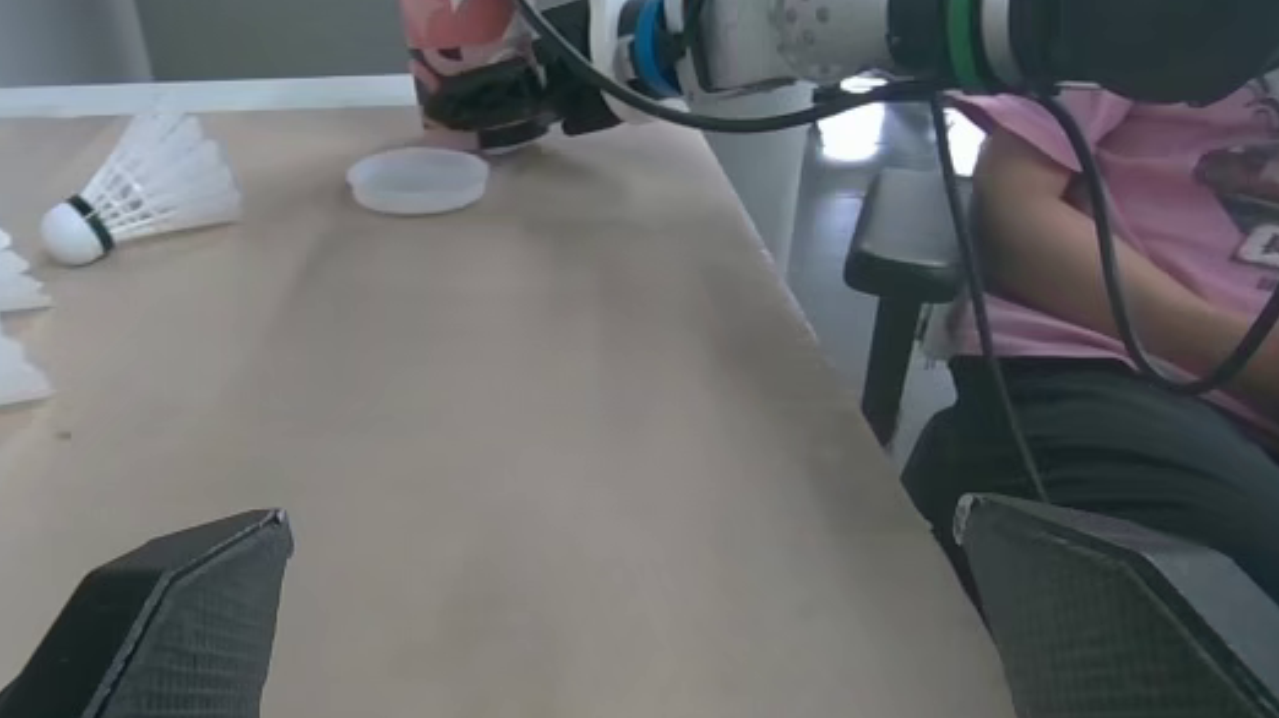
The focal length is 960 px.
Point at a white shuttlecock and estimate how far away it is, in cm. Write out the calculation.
Position in the image: (167, 182)
Opposite edges: (51, 208), (223, 157)
Size in the image = sqrt((223 - 51)^2 + (208 - 157)^2) = 179 px
True size: about 7.6 cm
Distance from the camera = focal length * true size / size in the image = 960 * 7.6 / 179 = 40.8 cm
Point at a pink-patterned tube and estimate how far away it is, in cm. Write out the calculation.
Position in the image: (461, 18)
Opposite edges: (408, 40), (522, 20)
Size in the image = sqrt((522 - 408)^2 + (40 - 20)^2) = 116 px
True size: about 5.8 cm
Distance from the camera = focal length * true size / size in the image = 960 * 5.8 / 116 = 48.0 cm
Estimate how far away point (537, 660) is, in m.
0.22
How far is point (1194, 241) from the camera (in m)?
0.83
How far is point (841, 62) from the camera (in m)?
0.37
